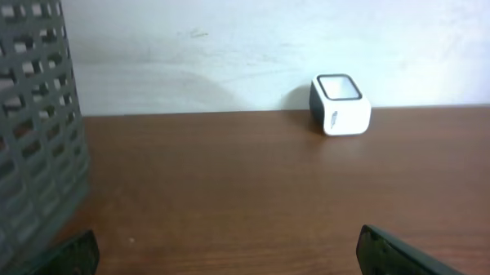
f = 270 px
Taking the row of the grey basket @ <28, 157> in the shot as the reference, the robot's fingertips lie below it.
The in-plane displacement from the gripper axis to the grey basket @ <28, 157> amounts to 194mm left and 48mm down.
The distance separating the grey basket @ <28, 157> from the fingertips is 251mm.
